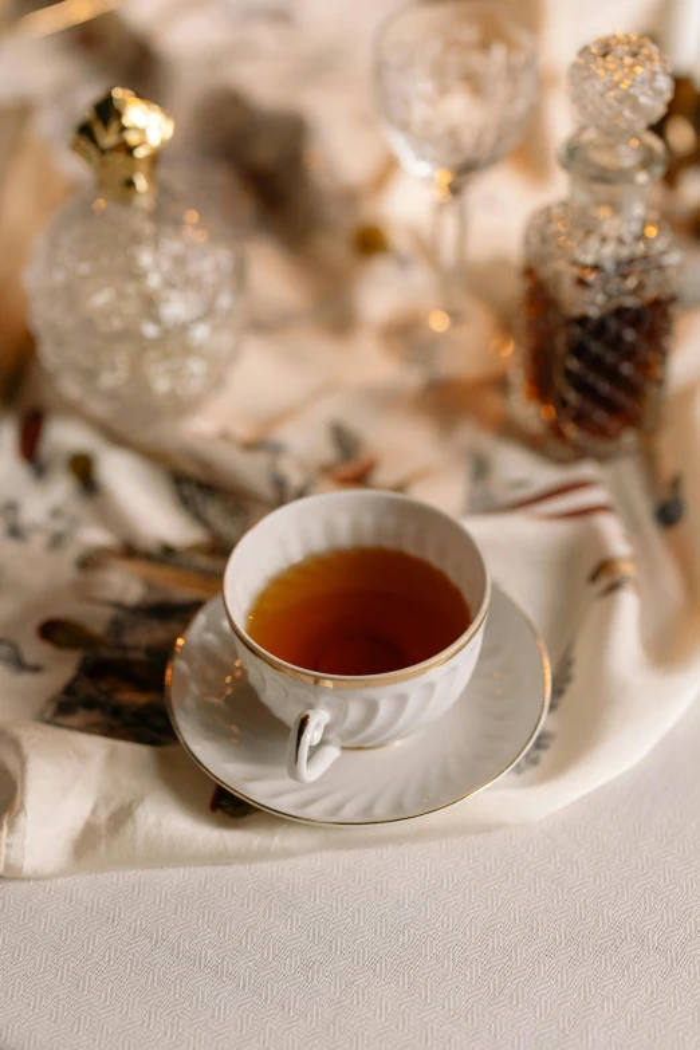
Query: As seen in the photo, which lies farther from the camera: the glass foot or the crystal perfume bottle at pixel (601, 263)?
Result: the glass foot
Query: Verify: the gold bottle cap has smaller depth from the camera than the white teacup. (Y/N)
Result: N
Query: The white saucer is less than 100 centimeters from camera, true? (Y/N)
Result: Y
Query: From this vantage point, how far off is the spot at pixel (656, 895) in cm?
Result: about 63.5 centimeters
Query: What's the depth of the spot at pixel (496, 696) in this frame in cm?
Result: about 67.7 centimeters
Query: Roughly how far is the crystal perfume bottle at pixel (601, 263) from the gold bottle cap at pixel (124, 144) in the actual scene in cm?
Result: about 21.9 centimeters
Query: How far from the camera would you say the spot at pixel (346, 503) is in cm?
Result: about 70.0 centimeters
